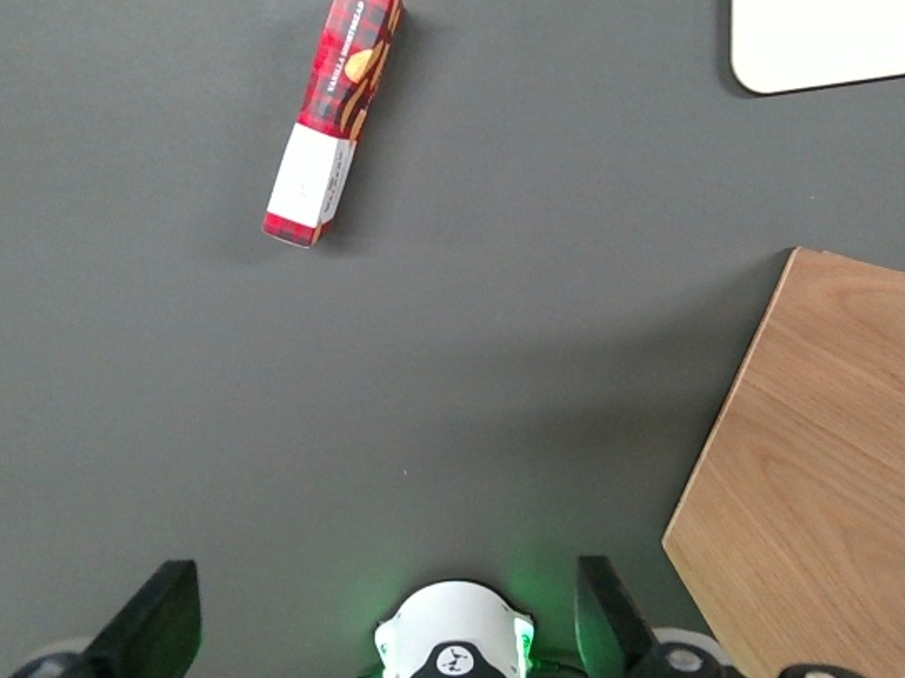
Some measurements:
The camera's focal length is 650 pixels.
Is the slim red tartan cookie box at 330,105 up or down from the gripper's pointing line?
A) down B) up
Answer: B
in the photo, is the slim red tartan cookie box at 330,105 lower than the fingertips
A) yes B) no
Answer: B
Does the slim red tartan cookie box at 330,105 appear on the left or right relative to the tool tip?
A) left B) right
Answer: A
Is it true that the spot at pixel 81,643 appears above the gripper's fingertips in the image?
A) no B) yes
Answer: A
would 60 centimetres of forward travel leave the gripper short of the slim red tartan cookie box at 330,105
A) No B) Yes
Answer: A
